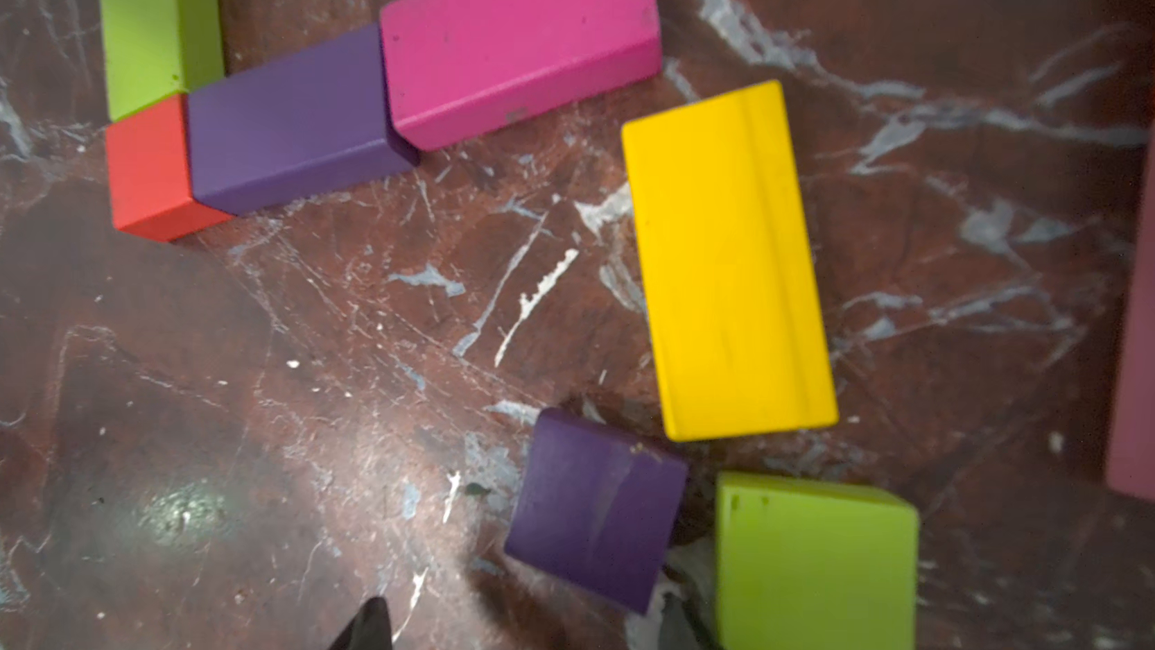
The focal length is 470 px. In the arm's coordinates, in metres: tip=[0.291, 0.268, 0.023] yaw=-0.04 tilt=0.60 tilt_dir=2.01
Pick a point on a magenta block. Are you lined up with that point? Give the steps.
Magenta block: at (518, 32)
Going straight down, the gripper lands at: (543, 585)
Error right in the picture ≈ -0.002 m
Error up in the picture ≈ 0.114 m
Picture right, in the arm's axes = (cos(yaw), sin(yaw)) = (cos(-0.04), sin(-0.04)) = (0.999, -0.040)
Picture up, in the arm's axes = (-sin(yaw), cos(yaw)) = (0.040, 0.999)
Move = error right × picture right + error up × picture up = -0.002 × (0.999, -0.040) + 0.114 × (0.040, 0.999) = (0.003, 0.114) m
New position = tip + move = (0.291, 0.268) + (0.003, 0.114) = (0.294, 0.382) m
Distance to move = √(0.003² + 0.114²) = 0.114 m
Lined up (within 0.02 m)? 0.114 ≥ 0.02, so no
